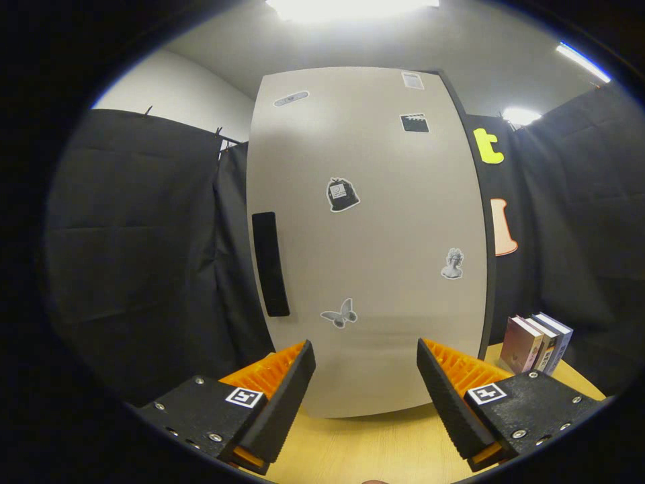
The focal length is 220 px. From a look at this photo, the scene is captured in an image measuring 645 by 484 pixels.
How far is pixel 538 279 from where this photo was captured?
0.666m

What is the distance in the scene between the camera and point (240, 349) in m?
0.925

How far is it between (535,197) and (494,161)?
0.313 meters

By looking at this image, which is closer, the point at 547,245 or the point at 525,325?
the point at 525,325

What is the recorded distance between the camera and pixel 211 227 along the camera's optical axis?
1025 mm

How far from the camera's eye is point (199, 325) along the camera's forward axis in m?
0.820

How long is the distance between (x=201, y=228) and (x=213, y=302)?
397mm

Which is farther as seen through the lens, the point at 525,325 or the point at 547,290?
the point at 547,290

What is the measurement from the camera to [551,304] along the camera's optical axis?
1.809ft

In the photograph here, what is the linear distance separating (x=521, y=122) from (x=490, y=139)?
0.347 meters

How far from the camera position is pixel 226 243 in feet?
3.336

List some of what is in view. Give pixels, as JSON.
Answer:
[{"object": "pale cabinet door", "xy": [369, 222]}, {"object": "butterfly sticker", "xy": [341, 316]}, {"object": "dark vertical handle", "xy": [270, 264]}]

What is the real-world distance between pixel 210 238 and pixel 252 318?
18.81 inches

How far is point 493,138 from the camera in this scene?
32.34 inches

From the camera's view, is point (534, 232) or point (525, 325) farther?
point (534, 232)

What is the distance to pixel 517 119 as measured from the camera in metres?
0.743

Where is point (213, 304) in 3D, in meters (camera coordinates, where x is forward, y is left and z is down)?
(0.913, 0.526, 0.319)

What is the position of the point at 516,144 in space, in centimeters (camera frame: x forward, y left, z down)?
(76.7, -105.3, -68.0)
